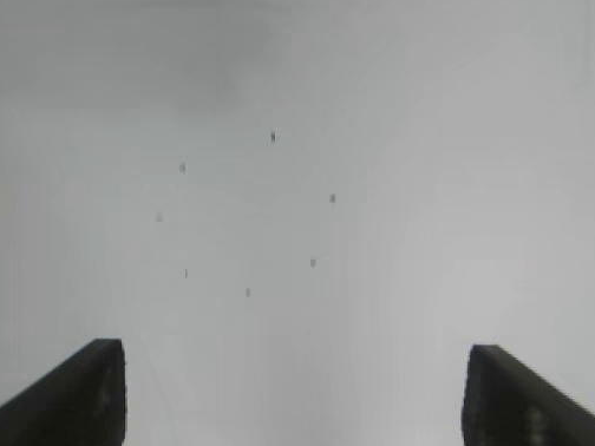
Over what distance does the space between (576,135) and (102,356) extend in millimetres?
262

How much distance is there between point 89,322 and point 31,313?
0.030 meters

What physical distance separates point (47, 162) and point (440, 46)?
199 mm

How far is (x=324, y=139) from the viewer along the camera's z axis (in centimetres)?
29.7

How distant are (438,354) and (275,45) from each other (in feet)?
0.583

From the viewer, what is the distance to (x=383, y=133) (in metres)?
0.296

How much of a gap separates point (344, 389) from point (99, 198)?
0.530 ft

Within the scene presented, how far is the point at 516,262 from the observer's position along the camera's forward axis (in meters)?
0.308

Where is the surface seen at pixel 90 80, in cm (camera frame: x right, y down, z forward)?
(-10.0, -6.9, 29.4)

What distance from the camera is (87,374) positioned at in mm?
101

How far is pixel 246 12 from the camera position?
287mm

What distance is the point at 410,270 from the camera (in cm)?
31.0

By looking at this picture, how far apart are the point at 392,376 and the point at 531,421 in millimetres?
234

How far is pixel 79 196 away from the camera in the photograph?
12.01 inches

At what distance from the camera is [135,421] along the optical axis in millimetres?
329

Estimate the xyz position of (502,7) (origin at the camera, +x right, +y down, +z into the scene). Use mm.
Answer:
(95, -100, 285)

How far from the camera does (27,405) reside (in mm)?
90

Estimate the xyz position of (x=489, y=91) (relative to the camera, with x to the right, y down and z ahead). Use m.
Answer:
(0.092, -0.063, 0.292)
